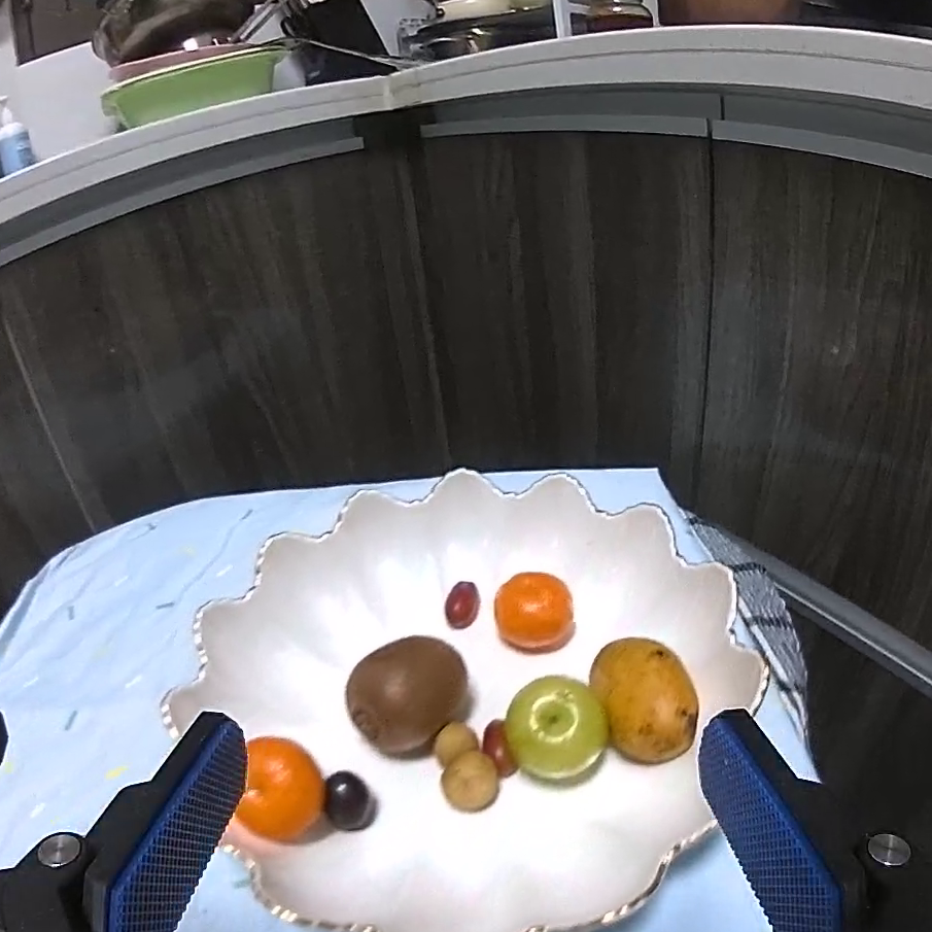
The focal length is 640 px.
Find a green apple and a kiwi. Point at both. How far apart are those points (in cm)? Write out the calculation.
Green apple: at (553, 725), depth: about 27.6 cm
Kiwi: at (408, 692), depth: about 29.3 cm
Difference in the image plane: about 6.8 cm
Depth difference = 29.3 - 27.6 = 1.7 cm
Distance = sqrt(difference in the image plane^2 + depth difference^2) = sqrt(6.8^2 + 1.7^2) = 7.0 cm
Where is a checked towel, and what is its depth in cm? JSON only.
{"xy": [764, 613], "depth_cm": 36.9}
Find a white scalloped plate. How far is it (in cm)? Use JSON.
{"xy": [361, 552], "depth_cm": 39.2}
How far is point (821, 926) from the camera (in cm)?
6.2
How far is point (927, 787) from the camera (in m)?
0.40
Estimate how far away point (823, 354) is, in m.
0.35
